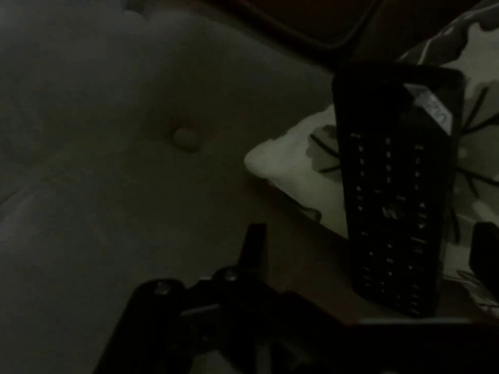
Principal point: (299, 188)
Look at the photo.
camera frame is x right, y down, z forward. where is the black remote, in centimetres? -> [5.0, 0.1, 19.1]
